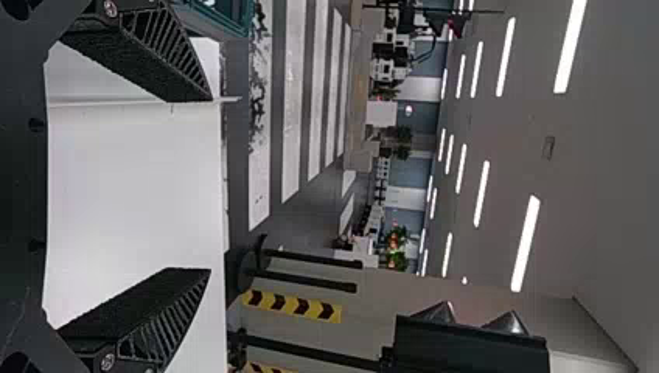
Work out how far point (401, 72) is from the camera's viewpoint.
=> 931 cm
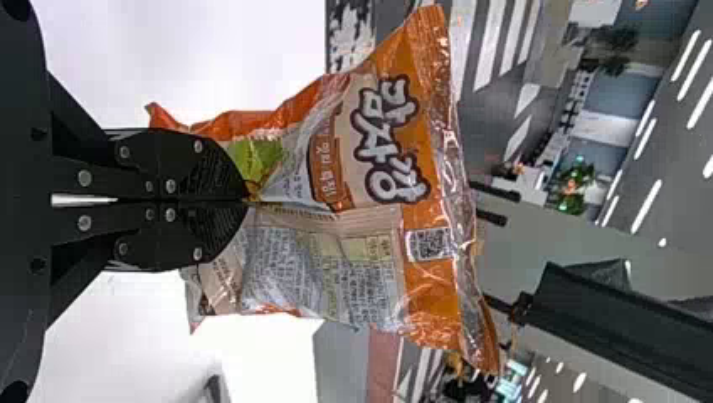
Work out how far point (396, 20) is from the camera's viewpoint.
=> 211 cm
